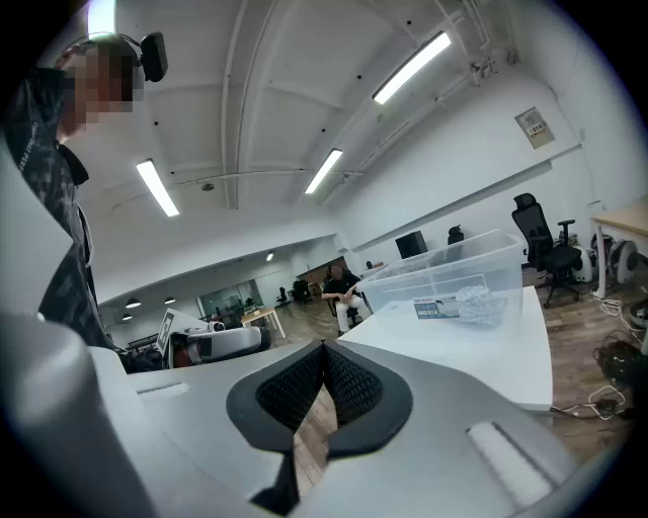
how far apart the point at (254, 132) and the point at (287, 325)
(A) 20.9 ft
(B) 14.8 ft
(B)
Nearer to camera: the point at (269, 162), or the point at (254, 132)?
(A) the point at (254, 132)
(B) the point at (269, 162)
(A)
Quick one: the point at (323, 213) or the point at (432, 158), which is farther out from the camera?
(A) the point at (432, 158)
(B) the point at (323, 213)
(B)
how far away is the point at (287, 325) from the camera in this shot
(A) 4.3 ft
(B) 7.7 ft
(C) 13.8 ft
(C)
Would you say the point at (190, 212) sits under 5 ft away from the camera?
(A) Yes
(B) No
(B)
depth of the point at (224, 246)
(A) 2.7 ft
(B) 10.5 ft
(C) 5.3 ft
(B)
